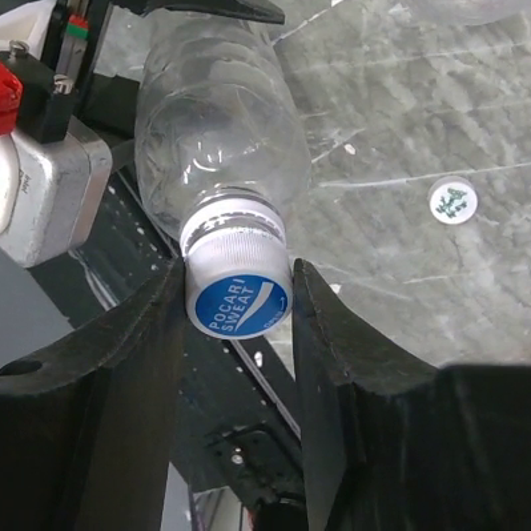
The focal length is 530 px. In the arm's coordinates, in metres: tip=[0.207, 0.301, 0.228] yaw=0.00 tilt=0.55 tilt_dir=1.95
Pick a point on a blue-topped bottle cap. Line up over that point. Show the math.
Blue-topped bottle cap: pixel (237, 298)
Spot straight below the gripper: (238, 273)
Error right in the picture ≈ 0.004 m
Error up in the picture ≈ 0.002 m
Picture right, in the arm's axes = (cos(yaw), sin(yaw)) = (cos(0.00), sin(0.00)) = (1.000, 0.000)
Picture up, in the arm's axes = (-sin(yaw), cos(yaw)) = (0.000, 1.000)
Move = error right * picture right + error up * picture up = 0.004 * (1.000, 0.000) + 0.002 * (0.000, 1.000) = (0.004, 0.002) m
Target = tip + move = (0.207, 0.301) + (0.004, 0.002) = (0.211, 0.303) m
Distance to move = sqrt(0.004^2 + 0.002^2) = 0.004 m
Already lined up (within 0.02 m)? 0.004 < 0.02, so yes
